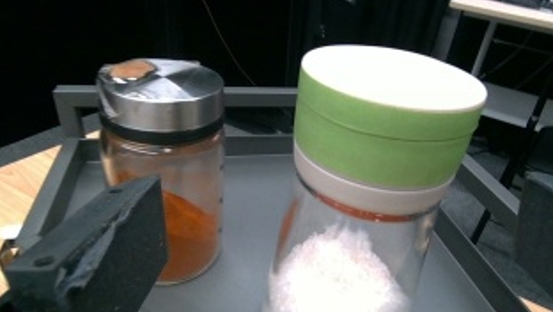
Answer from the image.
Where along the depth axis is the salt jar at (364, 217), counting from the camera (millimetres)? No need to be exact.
111 mm.

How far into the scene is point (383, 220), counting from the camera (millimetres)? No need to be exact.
110 mm.

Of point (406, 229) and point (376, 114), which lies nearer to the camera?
Point (376, 114).

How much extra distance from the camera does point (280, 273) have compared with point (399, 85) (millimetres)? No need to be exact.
41 mm.

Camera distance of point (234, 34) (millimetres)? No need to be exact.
1471 mm.

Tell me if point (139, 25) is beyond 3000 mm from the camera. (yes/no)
No.

